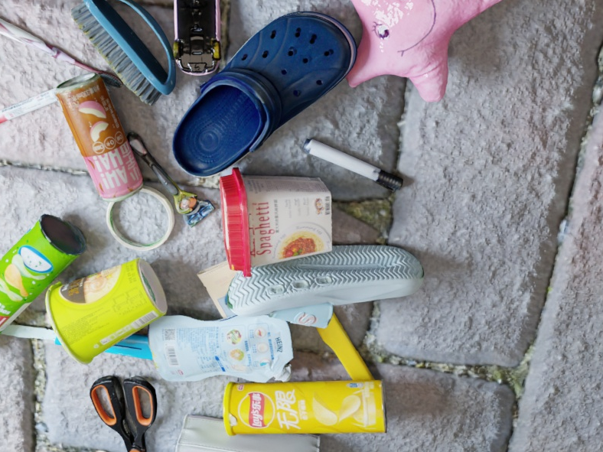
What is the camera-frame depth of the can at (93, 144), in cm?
83.5
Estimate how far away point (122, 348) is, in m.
0.953
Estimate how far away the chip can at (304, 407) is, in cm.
93.7
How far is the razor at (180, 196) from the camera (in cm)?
87.5
